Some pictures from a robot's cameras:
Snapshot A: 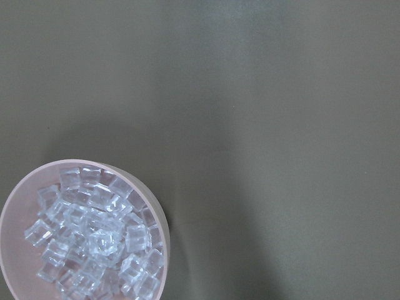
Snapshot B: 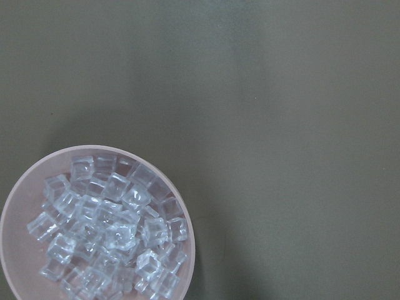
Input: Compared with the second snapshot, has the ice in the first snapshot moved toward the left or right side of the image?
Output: right
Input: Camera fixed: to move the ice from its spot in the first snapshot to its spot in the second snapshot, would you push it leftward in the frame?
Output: yes
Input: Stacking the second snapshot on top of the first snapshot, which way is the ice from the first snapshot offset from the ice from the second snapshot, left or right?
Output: right
